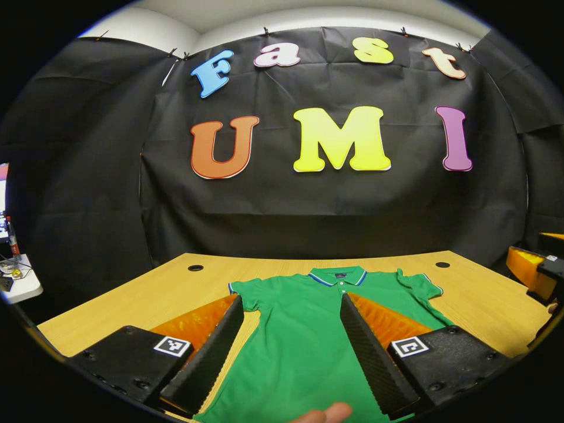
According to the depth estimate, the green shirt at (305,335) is 26.6 centimeters from the camera.
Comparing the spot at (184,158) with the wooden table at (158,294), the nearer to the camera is the wooden table at (158,294).
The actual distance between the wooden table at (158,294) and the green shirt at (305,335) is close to 40.3 centimeters.
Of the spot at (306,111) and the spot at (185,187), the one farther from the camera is the spot at (185,187).
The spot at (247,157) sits 67.9 centimeters from the camera.
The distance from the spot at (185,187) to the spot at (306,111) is 58.9 centimeters.
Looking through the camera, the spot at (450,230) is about 52.2 centimeters away.
